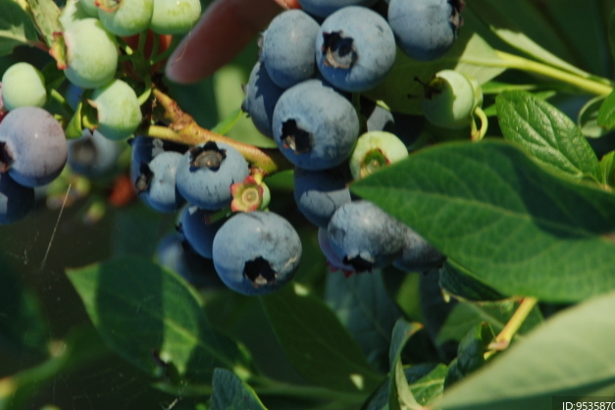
The distance between the lens and the green leaf located at x=523, y=210 is 15.9 centimeters.
Along the camera's viewing axis, the blueberry cluster located at x=333, y=105 is 19.1 centimeters out.
In camera coordinates, point x=342, y=227 has a depth of 19.3 centimeters.
In camera coordinates, the blueberry stem located at x=202, y=134 has a depth of 21.7 centimeters.
Straight-line distance, the green leaf located at x=523, y=210 to the blueberry cluster located at x=333, y=105: 4.5 centimeters.
